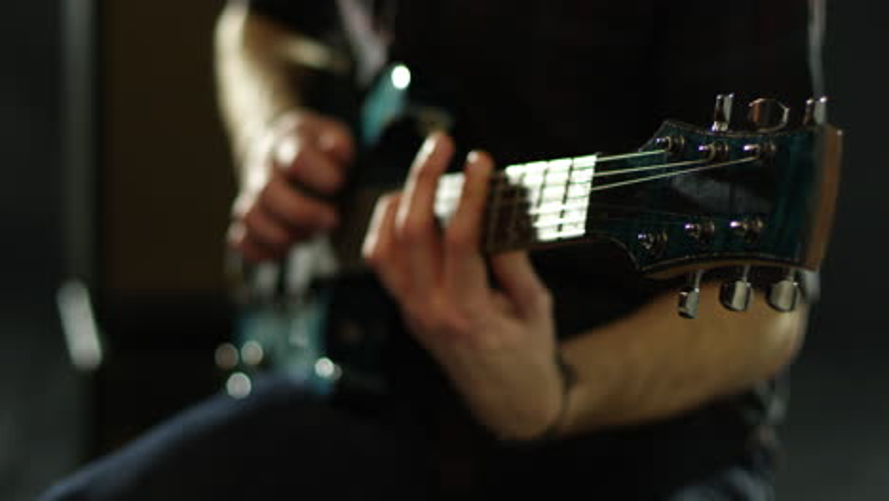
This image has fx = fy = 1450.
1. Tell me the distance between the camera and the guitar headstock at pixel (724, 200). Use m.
Roughly 1.043 m
